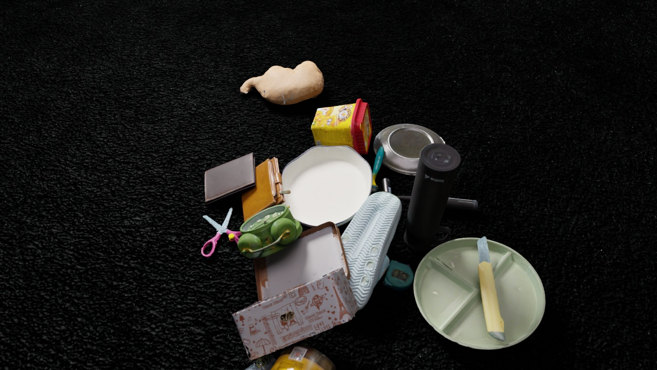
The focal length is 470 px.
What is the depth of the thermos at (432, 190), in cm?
87.9
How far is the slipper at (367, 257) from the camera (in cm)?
90.6
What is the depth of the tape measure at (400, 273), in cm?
90.0
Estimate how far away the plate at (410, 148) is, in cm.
113.8
